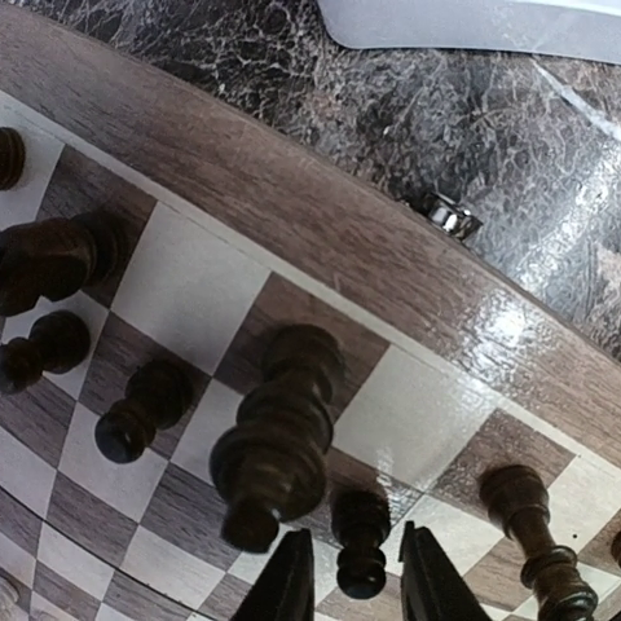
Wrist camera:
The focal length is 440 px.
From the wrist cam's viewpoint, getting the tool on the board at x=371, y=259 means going up.
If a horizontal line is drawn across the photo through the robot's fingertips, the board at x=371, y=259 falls above it.
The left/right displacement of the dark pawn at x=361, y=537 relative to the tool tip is 0.1 cm right.
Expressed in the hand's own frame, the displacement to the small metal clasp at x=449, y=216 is 2.1 cm right, 6.7 cm up and 3.8 cm forward.
